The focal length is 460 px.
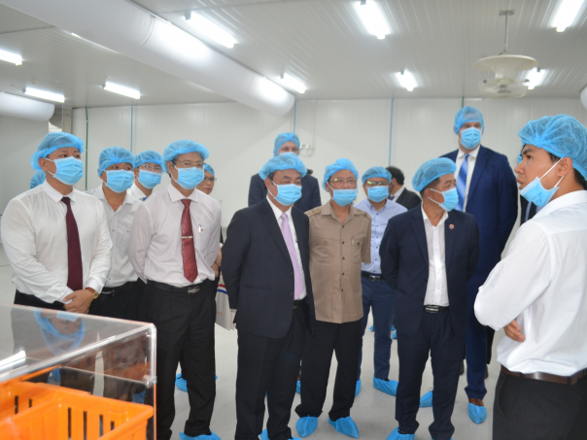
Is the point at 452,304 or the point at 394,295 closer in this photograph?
the point at 452,304

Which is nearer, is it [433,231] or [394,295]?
[433,231]

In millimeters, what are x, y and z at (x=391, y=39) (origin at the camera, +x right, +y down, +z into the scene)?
(1380, -2556, 6448)

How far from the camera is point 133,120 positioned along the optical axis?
1226cm

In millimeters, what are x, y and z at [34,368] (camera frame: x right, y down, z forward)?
(-628, 360, 1102)

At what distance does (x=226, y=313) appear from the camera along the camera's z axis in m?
3.24

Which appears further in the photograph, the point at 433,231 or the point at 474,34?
the point at 474,34

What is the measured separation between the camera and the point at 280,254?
2586mm

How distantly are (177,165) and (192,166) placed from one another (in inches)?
3.7

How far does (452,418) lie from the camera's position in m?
3.38

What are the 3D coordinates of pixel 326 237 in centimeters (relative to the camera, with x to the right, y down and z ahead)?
(22, 12, 303)

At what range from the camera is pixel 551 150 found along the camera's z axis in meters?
1.62

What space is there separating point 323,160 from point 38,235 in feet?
27.7

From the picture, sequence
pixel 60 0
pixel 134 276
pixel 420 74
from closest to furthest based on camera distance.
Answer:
pixel 134 276 → pixel 60 0 → pixel 420 74

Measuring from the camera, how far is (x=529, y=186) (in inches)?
65.7

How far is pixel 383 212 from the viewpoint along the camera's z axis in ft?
13.1

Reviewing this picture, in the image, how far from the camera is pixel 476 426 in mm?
3252

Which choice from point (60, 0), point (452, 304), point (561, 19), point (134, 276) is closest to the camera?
point (452, 304)

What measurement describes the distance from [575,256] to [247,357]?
1774 mm

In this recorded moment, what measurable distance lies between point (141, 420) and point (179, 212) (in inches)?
68.6

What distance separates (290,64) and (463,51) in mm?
2819

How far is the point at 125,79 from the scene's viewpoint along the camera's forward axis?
30.1ft

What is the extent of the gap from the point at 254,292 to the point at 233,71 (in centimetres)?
595
